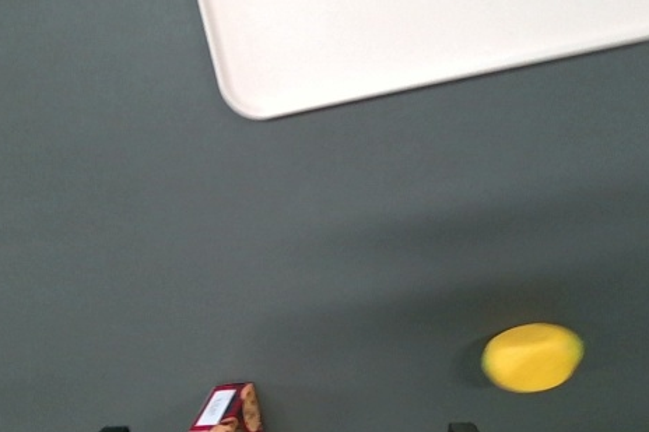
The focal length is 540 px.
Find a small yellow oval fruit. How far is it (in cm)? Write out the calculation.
Location: (532, 358)
Opposite edges: (483, 357), (581, 357)
Size in the image = 581 - 483 = 98 px
Actual size ≈ 8.3 cm
Depth = focal length · actual size / size in the image = 540 · 8.3 / 98 = 45.7 cm
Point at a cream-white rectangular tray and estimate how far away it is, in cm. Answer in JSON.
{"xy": [332, 7], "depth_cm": 43.2}
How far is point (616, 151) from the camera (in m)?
0.447
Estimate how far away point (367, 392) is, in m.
0.536
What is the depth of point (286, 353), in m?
0.531
